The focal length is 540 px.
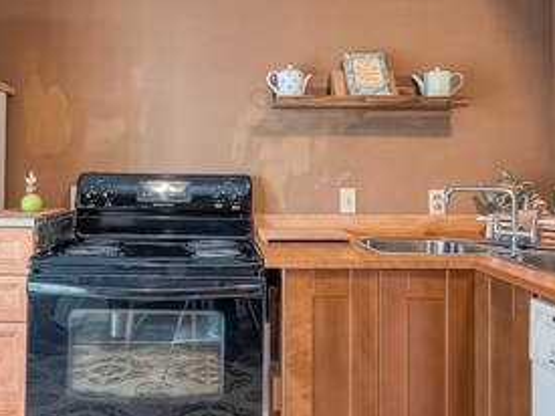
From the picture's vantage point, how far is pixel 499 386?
1.69 metres

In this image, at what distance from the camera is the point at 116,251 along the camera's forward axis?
6.26 feet

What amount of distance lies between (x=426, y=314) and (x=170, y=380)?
2.79ft

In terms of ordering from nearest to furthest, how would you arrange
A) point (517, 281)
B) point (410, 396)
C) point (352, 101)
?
point (517, 281), point (410, 396), point (352, 101)

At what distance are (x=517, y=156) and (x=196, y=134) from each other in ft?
4.78

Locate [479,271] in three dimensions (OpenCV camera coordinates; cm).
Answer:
(62, 19, 180)

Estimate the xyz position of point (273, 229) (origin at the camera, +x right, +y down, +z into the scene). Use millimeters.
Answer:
(-33, 82, 2349)

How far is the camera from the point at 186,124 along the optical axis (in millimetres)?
2387

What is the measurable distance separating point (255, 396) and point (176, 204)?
88cm

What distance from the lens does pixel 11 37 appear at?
2271 mm

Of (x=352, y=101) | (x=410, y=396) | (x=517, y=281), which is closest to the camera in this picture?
(x=517, y=281)

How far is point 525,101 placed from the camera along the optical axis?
256cm

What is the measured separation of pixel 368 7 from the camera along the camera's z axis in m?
2.44

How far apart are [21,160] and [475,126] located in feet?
6.79

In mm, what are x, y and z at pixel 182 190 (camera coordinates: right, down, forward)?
(-421, -81, 2285)

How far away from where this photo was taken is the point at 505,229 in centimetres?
235

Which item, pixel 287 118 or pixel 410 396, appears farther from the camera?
pixel 287 118

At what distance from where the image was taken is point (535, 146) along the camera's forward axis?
258cm

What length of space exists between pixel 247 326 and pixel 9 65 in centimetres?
160

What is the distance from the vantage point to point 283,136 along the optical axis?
96.2 inches

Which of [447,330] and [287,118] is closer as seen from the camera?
[447,330]

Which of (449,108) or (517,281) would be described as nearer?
(517,281)

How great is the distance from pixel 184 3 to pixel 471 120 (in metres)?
1.41
